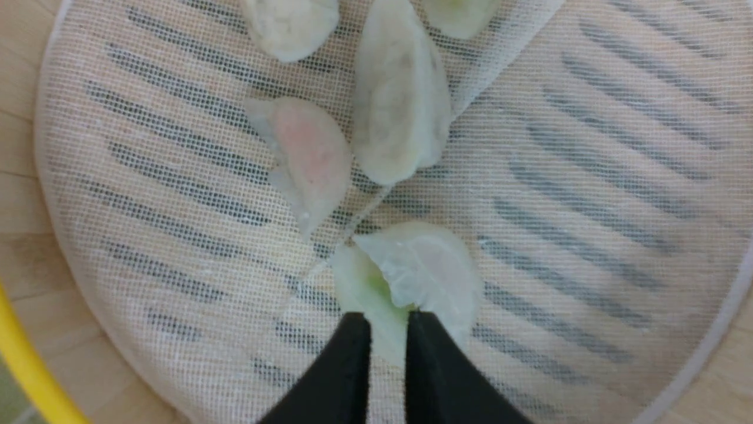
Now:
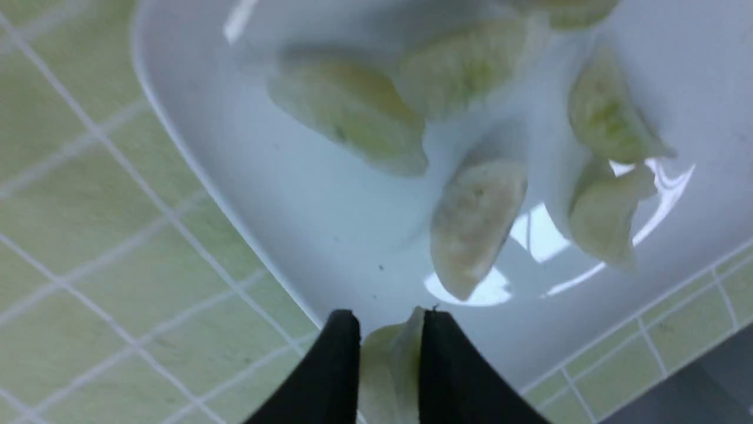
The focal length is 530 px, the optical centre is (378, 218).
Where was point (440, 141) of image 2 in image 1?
out of view
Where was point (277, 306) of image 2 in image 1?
out of view
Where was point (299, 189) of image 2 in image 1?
out of view
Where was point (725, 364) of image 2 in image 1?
out of view
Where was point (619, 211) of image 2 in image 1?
out of view
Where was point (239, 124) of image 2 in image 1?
out of view
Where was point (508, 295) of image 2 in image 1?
out of view
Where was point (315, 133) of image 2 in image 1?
out of view
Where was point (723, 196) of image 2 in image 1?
out of view
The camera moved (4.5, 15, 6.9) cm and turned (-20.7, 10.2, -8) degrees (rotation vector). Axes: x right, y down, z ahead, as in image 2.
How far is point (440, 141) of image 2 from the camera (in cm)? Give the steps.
In image 1: out of view, so can't triangulate
Depth by eye: about 21.0 cm
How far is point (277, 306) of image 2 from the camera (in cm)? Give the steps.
In image 1: out of view, so can't triangulate
Depth by eye: about 21.5 cm
